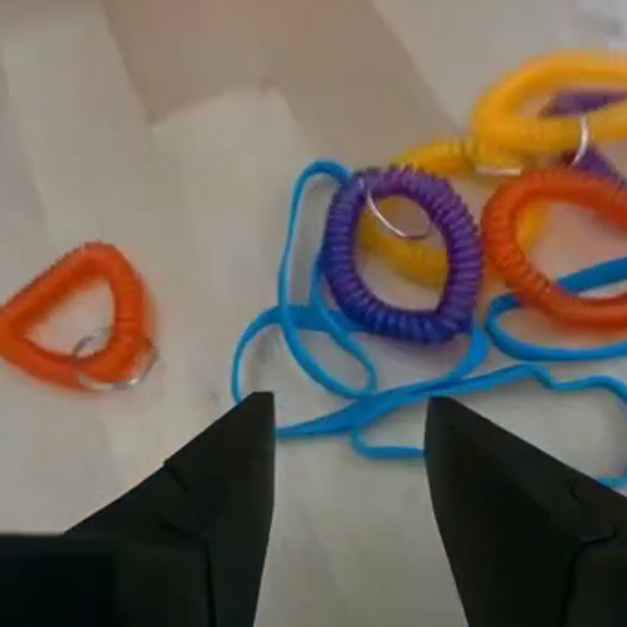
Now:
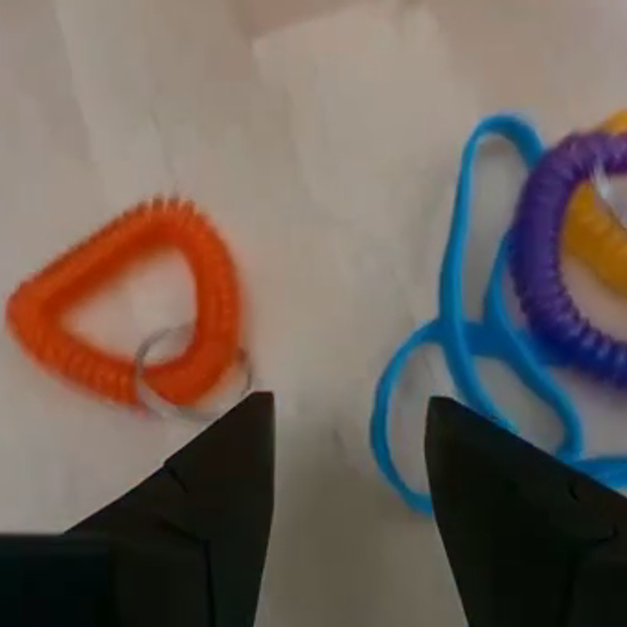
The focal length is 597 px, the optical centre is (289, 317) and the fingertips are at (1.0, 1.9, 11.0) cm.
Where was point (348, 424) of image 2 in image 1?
[220, 384]
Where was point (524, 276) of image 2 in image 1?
[330, 271]
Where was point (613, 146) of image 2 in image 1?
[382, 176]
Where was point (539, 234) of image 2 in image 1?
[337, 241]
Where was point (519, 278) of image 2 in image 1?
[327, 272]
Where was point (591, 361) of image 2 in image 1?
[374, 324]
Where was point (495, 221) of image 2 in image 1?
[317, 235]
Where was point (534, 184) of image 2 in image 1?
[333, 208]
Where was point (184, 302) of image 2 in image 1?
[107, 312]
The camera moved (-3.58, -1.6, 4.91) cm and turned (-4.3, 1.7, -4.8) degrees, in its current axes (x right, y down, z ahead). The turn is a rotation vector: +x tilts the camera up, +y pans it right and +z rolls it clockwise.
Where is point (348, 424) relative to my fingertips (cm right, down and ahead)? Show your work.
Match in image 1: (220, 384)
Lens distortion: small
Corrected for the turn = (220, 384) rotated by (4.3, -1.7, 4.8) degrees = (199, 332)
Disparity in x = 199 − 348 = -149 px
Pixels from centre = 199 − 289 = -90 px
Depth = (focal length × move right − pixels from centre × move ahead) / disparity = (597 × (-3.58) − (-90) × 4.91) / (-149) = (-2137.26 − (-441.9)) / (-149) = -1695.36 / (-149) = 11.4 cm
Right of the camera = (x − centre x) × depth / focal length = (348 − 289) × 11.4 / 597 = 1.1 cm
Down from the camera = (y − centre y) × depth / focal length = (424 − 317) × 11.4 / 597 = 2.0 cm
Offset = (right, down, depth) − fingertips = (1.1, 2.0, 11.4) − (1.0, 1.9, 11.0) = (0.1, 0.1, 0.4) cm
If I closed now, would that point be between the fingertips? yes
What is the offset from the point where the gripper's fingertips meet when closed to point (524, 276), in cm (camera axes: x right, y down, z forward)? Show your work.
Match in image 1: (330, 271)
Lens distortion: small
Corrected for the turn = (330, 271) rotated by (4.3, -1.7, 4.8) degrees = (318, 229)
Disparity in x = 318 − 524 = -206 px
Pixels from centre = 318 − 289 = 29 px
Depth = (focal length × move right − pixels from centre × move ahead) / disparity = (597 × (-3.58) − 29 × 4.91) / (-206) = (-2137.26 − 142.39) / (-206) = -2279.65 / (-206) = 11.1 cm
Right of the camera = (x − centre x) × depth / focal length = (524 − 289) × 11.1 / 597 = 4.4 cm
Down from the camera = (y − centre y) × depth / focal length = (276 − 317) × 11.1 / 597 = -0.8 cm
Offset = (right, down, depth) − fingertips = (4.4, -0.8, 11.1) − (1.0, 1.9, 11.0) = (3.4, -2.7, 0.1) cm
If I closed now, would that point be between the fingertips? no
